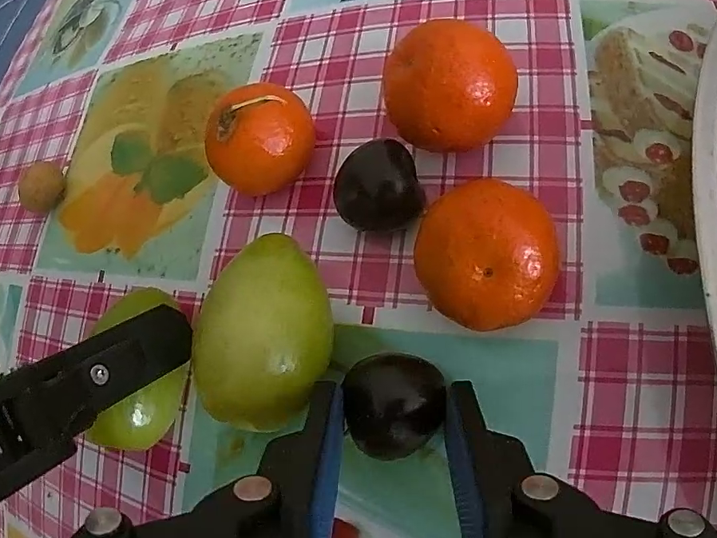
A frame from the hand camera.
the green fruit at (x=263, y=328) real width (mm) ... 38
